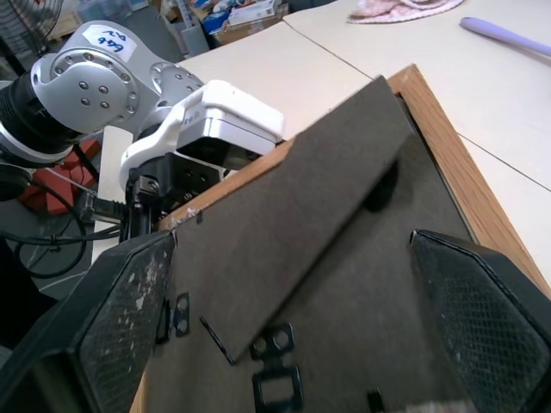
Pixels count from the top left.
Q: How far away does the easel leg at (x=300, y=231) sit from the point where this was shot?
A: roughly 0.124 metres
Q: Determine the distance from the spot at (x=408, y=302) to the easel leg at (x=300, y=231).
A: roughly 0.043 metres
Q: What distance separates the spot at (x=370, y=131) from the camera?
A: roughly 0.119 metres
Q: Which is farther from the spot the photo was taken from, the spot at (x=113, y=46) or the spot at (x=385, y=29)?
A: the spot at (x=385, y=29)
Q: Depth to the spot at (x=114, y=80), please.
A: roughly 0.216 metres
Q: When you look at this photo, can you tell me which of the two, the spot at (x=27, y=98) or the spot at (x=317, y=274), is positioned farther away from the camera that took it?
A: the spot at (x=27, y=98)
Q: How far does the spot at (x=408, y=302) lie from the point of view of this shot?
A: roughly 0.096 metres
